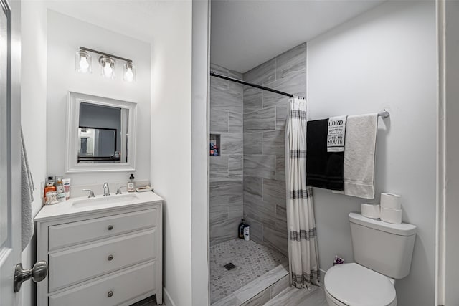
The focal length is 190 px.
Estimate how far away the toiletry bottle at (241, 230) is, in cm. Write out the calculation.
Opposite edges: (243, 219), (239, 238)
True size: about 28.0 cm
Apparent size = sqrt((243 - 239)^2 + (238 - 219)^2) = 19 px
Distance = focal length * true size / apparent size = 190 * 28.0 / 19 = 280.0 cm
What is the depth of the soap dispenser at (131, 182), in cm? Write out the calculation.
Opposite edges: (130, 173), (131, 192)
True size: about 19.2 cm
Apparent size = sqrt((131 - 130)^2 + (192 - 173)^2) = 19 px
Distance = focal length * true size / apparent size = 190 * 19.2 / 19 = 192.0 cm
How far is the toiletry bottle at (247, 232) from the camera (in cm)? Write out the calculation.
Opposite edges: (246, 225), (246, 240)
True size: about 21.1 cm
Apparent size = 240 - 225 = 15 px
Distance = focal length * true size / apparent size = 190 * 21.1 / 15 = 267.3 cm
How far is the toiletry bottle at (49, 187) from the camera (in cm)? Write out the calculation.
Opposite edges: (52, 176), (44, 196)
True size: about 18.3 cm
Apparent size = sqrt((52 - 44)^2 + (196 - 176)^2) = 22 px
Distance = focal length * true size / apparent size = 190 * 18.3 / 22 = 158.0 cm
